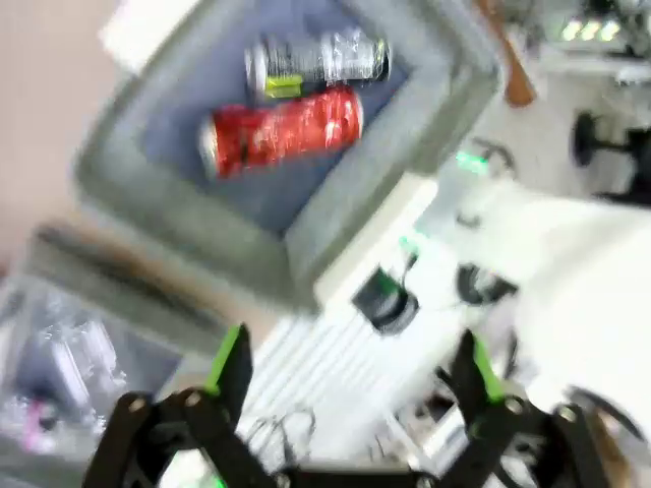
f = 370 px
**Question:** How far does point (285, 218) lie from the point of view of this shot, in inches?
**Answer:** about 14.0 in

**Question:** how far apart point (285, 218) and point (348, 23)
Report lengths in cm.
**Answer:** about 20.5 cm

